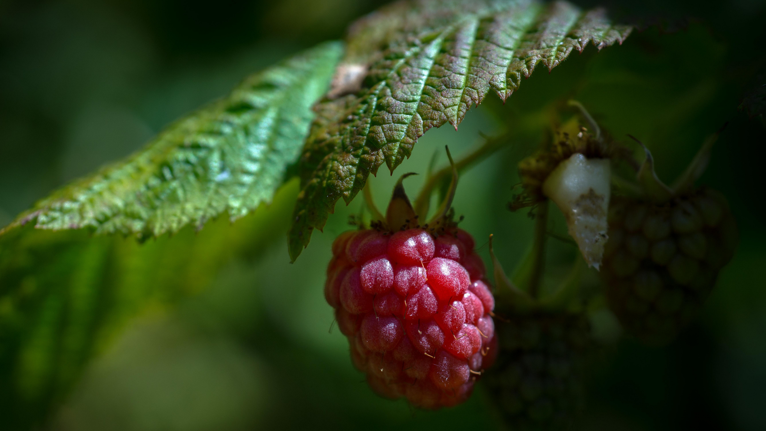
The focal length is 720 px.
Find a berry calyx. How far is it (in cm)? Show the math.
Pixel: (574, 183)
Endpoints: (571, 101), (589, 265)
Size in pixels = √((589 - 571)² + (265 - 101)²) = 165 px
Physical size ≈ 1.8 cm
Distance from the camera = focal length × physical size / size in pixels = 720 × 1.8 / 165 = 7.9 cm
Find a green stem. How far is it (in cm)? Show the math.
Pixel: (538, 248)
Endpoints: (535, 298), (543, 201)
Size in pixels = √((543 - 535)² + (298 - 201)²) = 97 px
Physical size ≈ 1.2 cm
Distance from the camera = focal length × physical size / size in pixels = 720 × 1.2 / 97 = 8.9 cm
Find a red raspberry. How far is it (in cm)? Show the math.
Pixel: (413, 311)
Endpoints: (361, 230), (467, 397)
Size in pixels = √((467 - 361)² + (397 - 230)²) = 198 px
Physical size ≈ 2.0 cm
Distance from the camera = focal length × physical size / size in pixels = 720 × 2.0 / 198 = 7.3 cm
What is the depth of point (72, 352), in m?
0.11
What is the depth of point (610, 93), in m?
0.11
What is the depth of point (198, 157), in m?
0.09
